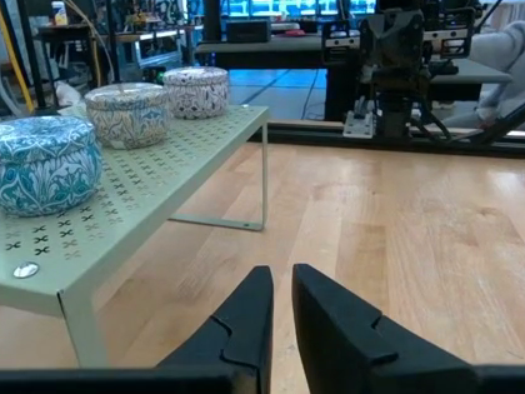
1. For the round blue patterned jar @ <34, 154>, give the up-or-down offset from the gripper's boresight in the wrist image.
Looks like 16 mm up.
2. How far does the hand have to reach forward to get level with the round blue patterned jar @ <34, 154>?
Approx. 83 mm.
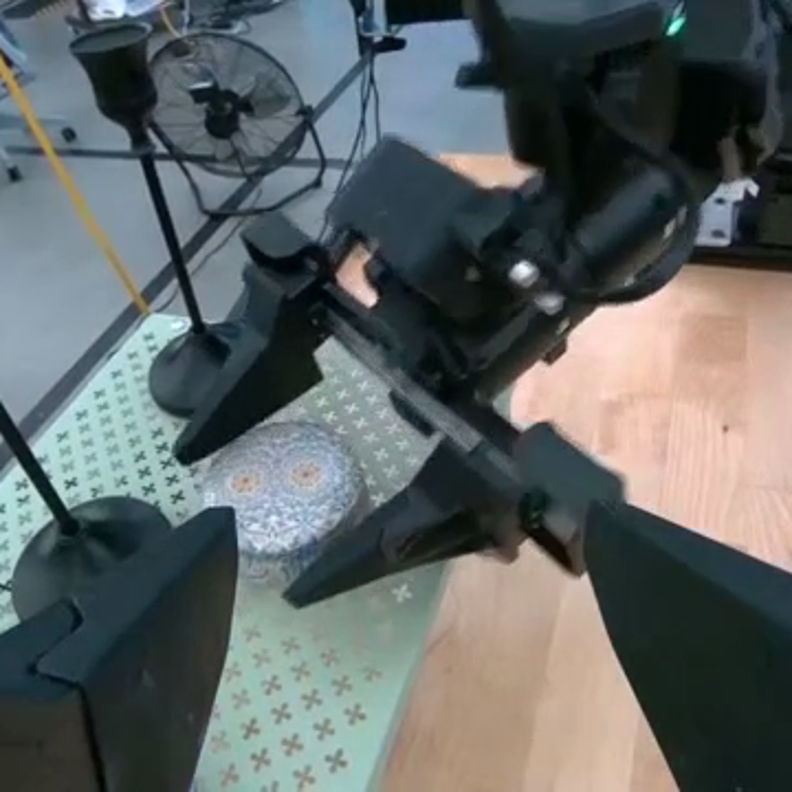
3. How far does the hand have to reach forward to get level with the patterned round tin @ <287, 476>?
Approx. 146 mm.
